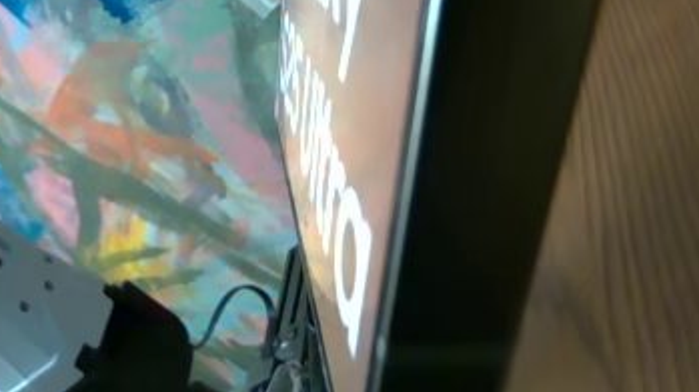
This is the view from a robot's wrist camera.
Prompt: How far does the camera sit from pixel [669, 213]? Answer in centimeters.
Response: 30.6 centimeters

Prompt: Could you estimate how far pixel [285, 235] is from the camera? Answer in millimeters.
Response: 1143 millimeters

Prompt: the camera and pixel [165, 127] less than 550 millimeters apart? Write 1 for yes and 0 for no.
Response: 0

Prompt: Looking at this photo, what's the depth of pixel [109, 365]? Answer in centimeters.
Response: 34.7 centimeters

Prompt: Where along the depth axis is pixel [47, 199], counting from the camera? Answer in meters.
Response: 1.160 meters

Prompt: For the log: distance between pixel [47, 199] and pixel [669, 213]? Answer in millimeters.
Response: 1105 millimeters

